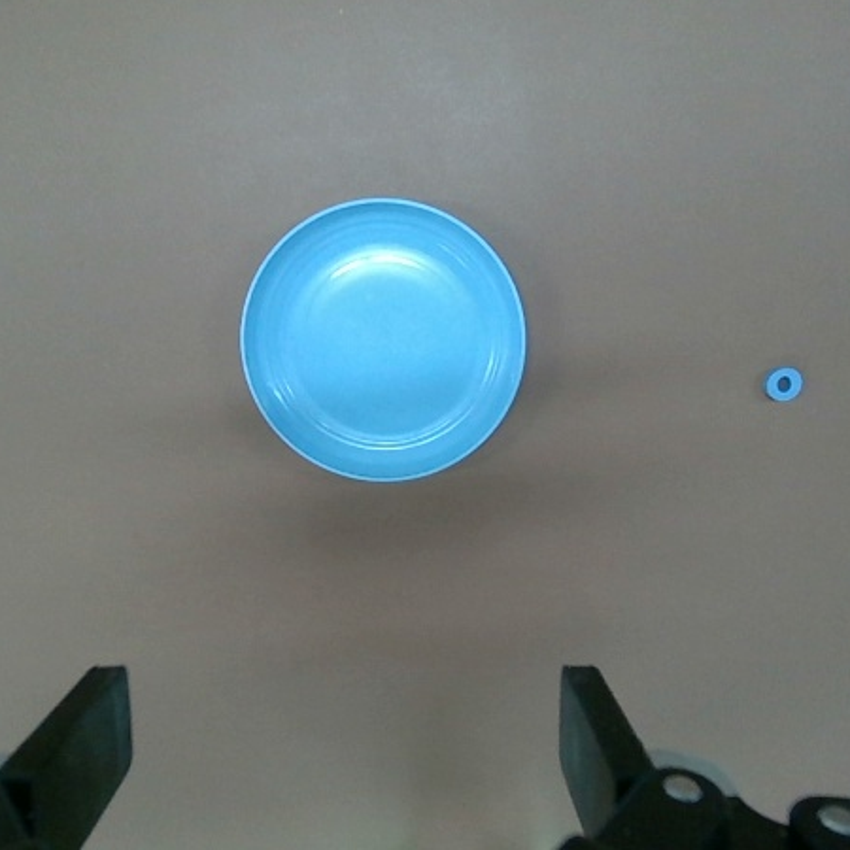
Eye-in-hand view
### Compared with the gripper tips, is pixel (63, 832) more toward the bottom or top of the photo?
Bottom.

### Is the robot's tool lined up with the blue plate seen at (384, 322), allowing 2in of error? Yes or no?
No.

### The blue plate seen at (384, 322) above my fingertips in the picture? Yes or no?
Yes.

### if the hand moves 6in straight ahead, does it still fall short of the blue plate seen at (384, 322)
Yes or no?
Yes.

